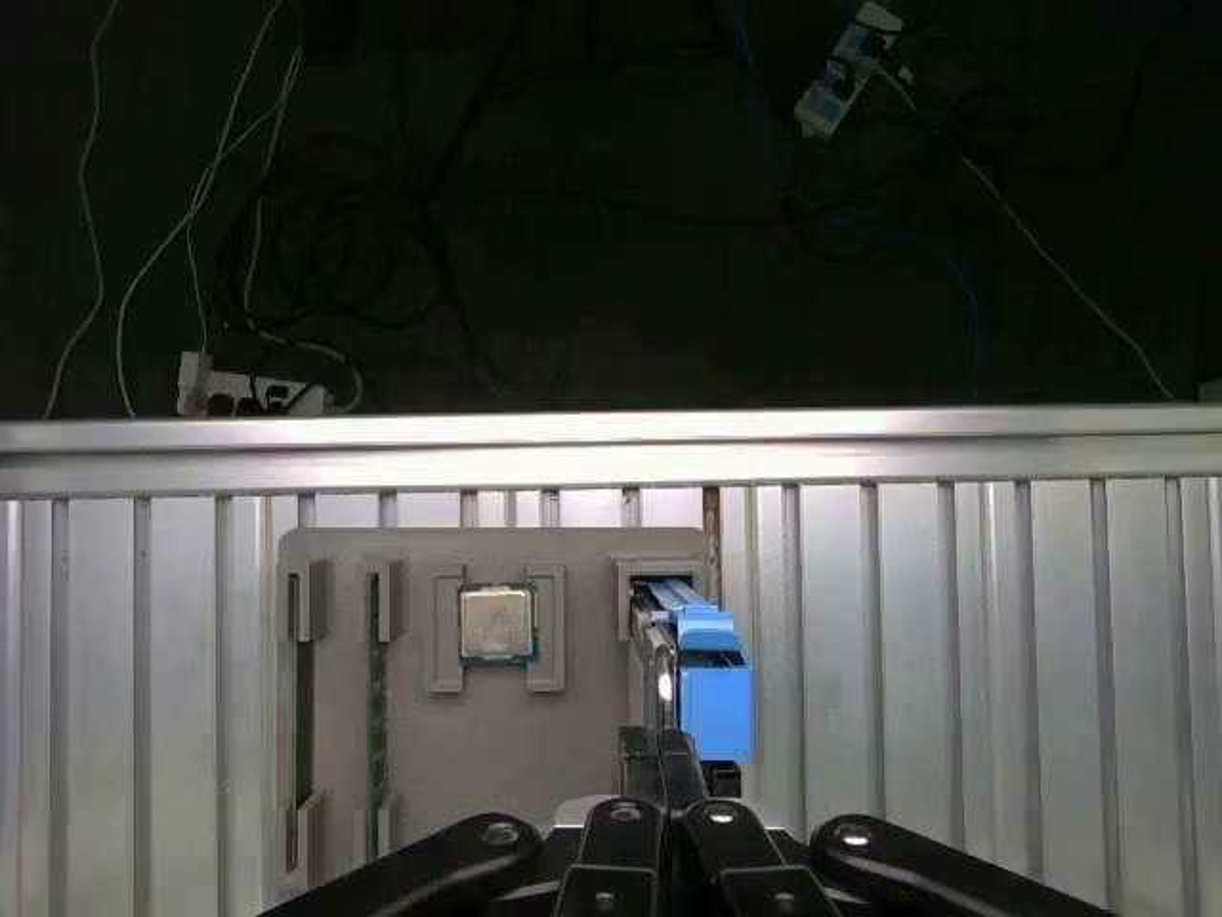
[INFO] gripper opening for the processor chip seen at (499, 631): 1.4 in
